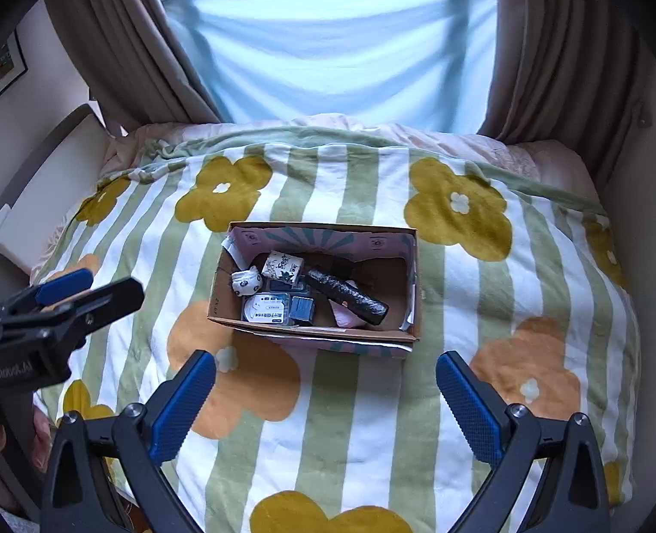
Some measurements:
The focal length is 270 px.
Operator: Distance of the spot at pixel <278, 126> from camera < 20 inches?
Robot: no
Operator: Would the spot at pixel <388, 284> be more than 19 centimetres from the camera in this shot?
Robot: yes
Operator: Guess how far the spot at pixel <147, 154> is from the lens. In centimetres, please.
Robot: 77.4
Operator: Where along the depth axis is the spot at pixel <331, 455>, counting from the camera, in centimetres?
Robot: 32.8
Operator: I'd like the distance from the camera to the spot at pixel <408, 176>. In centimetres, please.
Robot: 55.1
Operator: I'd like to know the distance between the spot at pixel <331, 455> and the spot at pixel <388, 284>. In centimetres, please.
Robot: 29.9
